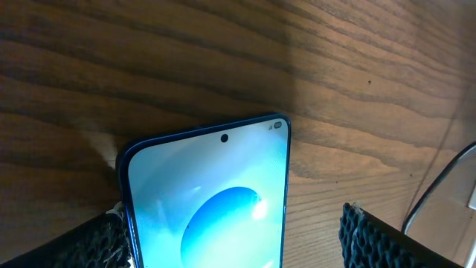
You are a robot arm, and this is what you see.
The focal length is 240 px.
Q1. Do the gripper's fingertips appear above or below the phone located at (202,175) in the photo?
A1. below

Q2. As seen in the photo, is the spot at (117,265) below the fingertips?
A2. yes

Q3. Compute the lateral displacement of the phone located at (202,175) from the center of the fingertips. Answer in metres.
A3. left 0.014 metres

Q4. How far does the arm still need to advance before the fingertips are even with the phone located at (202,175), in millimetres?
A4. ~10 millimetres

